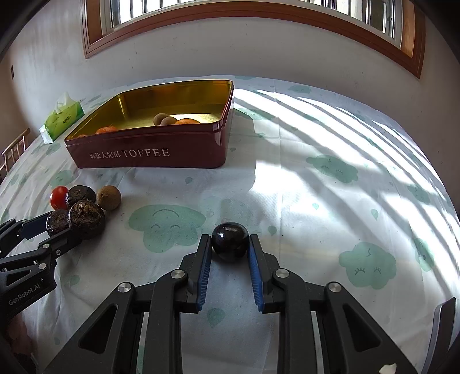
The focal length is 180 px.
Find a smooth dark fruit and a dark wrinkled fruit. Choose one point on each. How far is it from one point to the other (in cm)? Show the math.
Smooth dark fruit: pixel (230, 236), depth ≈ 10.8 cm
Dark wrinkled fruit: pixel (86, 217), depth ≈ 11.5 cm
Offset in the image plane ≈ 12.3 cm
Depth offset = 11.5 − 10.8 = 0.7 cm
Distance = √(offset in the image plane² + depth offset²) = √(12.3² + 0.7²) = 12.3 cm
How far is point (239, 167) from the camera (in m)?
0.183
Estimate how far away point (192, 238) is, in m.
0.132
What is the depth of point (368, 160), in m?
0.201
